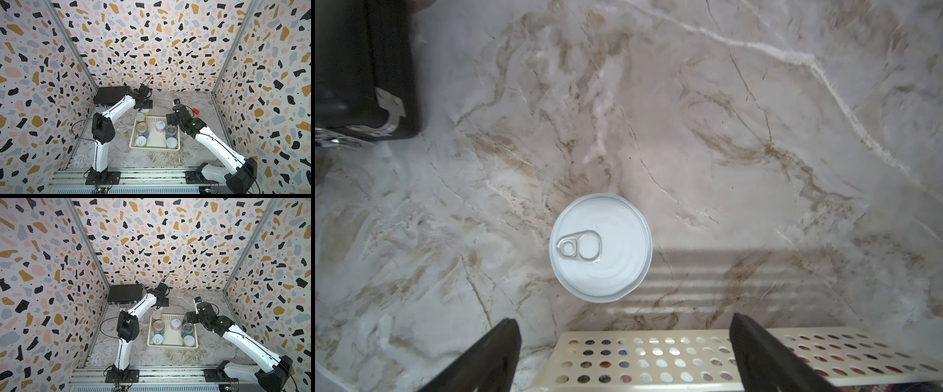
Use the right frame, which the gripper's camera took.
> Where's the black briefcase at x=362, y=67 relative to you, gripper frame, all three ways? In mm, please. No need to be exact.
189 left, 99 up, 121 forward
